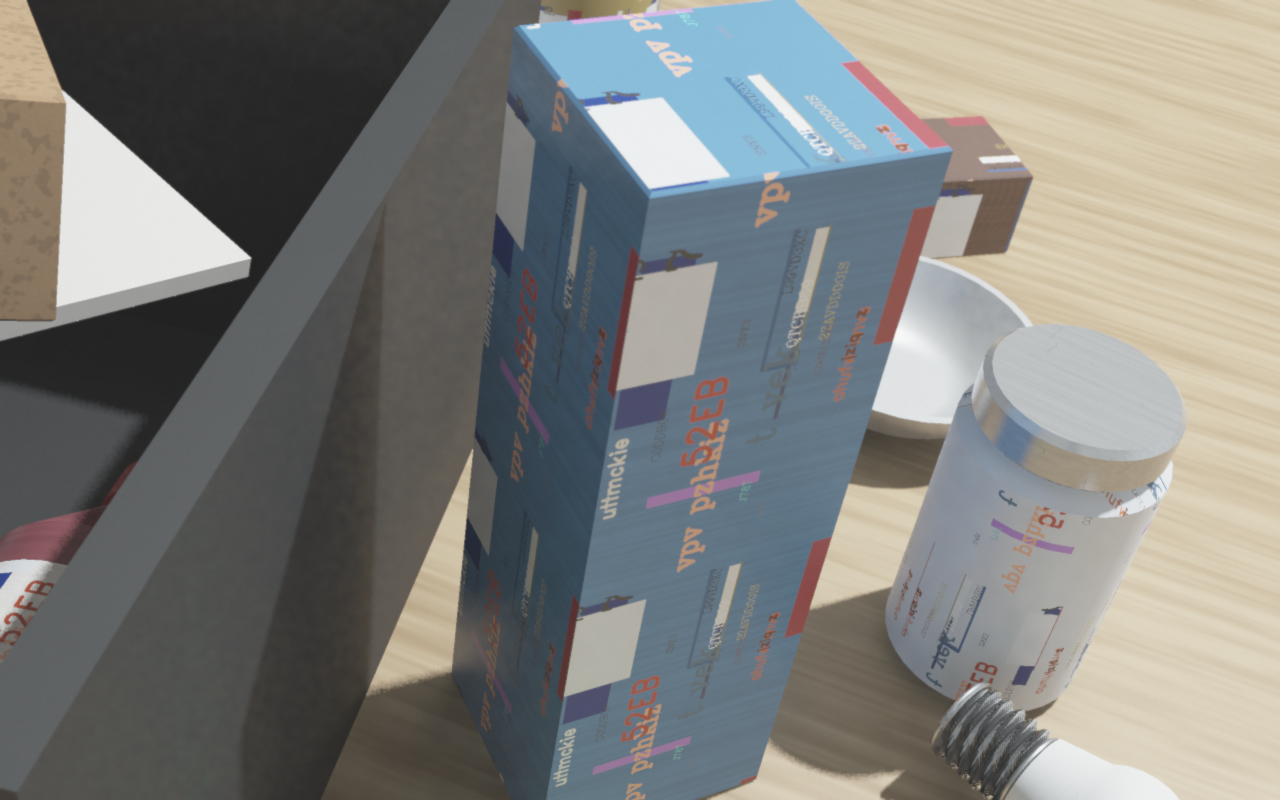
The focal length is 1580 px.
How far into the scene is the box seen at (674,385), counting from the camera?
[A] 317 mm [B] 156 mm [C] 77 mm [D] 641 mm
Answer: A
How far into the scene is the jar seen at (1034,512), counting from the camera?
[A] 48 mm [B] 202 mm [C] 416 mm [D] 98 mm
Answer: C
How far into the scene is the spot at pixel (1053,355), counting from the camera?
[A] 430 mm [B] 220 mm
Answer: A
